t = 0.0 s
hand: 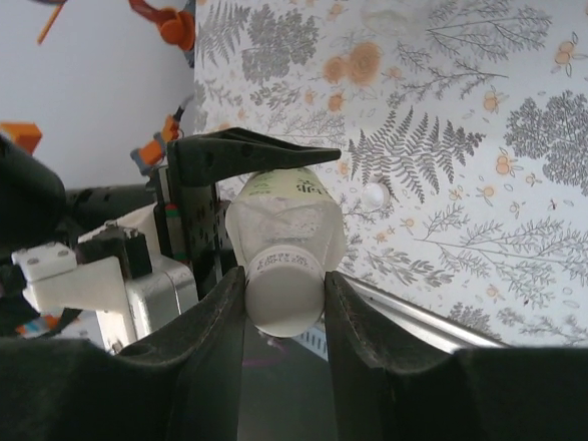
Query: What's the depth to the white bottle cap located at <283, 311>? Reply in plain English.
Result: Roughly 137 mm from the viewpoint.
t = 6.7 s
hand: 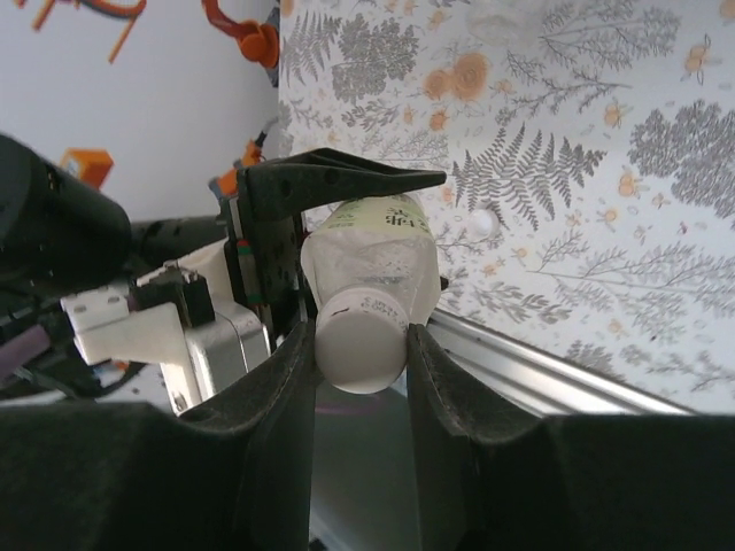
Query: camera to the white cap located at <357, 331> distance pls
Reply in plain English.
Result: It's 136 mm away.
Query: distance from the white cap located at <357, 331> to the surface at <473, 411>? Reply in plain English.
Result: About 63 mm, straight-line.
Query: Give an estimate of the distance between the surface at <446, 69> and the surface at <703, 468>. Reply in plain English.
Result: roughly 508 mm
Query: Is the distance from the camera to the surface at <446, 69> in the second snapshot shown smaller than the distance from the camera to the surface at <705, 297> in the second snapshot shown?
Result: No
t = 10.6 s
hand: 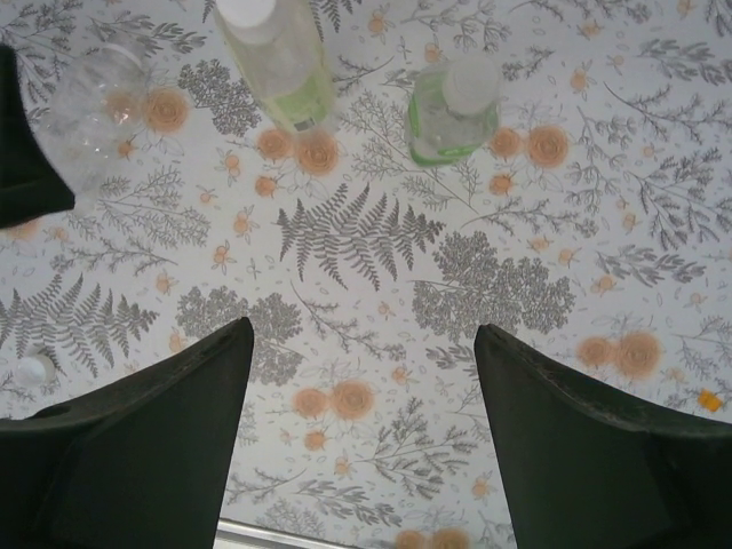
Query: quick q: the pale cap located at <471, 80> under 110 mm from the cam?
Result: No
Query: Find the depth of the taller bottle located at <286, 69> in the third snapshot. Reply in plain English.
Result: I'd estimate 242 mm.
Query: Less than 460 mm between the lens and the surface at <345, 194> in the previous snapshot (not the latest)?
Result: Yes
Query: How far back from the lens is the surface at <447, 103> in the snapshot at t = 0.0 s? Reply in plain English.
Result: I'd estimate 389 mm.
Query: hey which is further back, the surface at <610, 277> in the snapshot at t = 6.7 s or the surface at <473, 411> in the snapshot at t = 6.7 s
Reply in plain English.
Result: It would be the surface at <610, 277> in the snapshot at t = 6.7 s.
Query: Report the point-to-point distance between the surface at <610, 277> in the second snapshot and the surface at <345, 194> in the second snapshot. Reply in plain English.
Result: Just about 277 mm.
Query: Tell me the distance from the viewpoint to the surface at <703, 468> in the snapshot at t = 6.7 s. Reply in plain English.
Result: It's roughly 31 mm from the lens.
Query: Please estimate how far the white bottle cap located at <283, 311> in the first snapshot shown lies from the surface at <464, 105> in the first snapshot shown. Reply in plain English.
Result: About 324 mm, straight-line.
